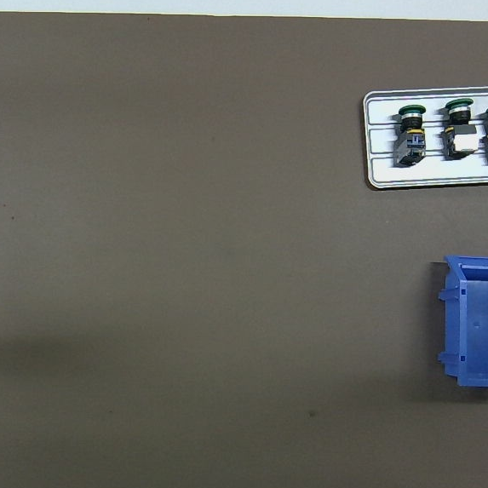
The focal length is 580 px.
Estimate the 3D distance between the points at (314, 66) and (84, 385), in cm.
58.5
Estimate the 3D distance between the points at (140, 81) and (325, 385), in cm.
52.9
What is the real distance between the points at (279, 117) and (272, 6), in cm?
17.3
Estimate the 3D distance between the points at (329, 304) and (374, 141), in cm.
25.4
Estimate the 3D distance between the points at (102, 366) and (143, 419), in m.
0.096
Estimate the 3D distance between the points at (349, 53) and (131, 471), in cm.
69.8
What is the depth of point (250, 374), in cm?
84.3
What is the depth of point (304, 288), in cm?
85.1
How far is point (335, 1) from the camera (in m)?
0.890
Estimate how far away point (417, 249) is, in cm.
85.6
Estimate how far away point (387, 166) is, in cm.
86.6
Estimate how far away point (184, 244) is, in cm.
85.6
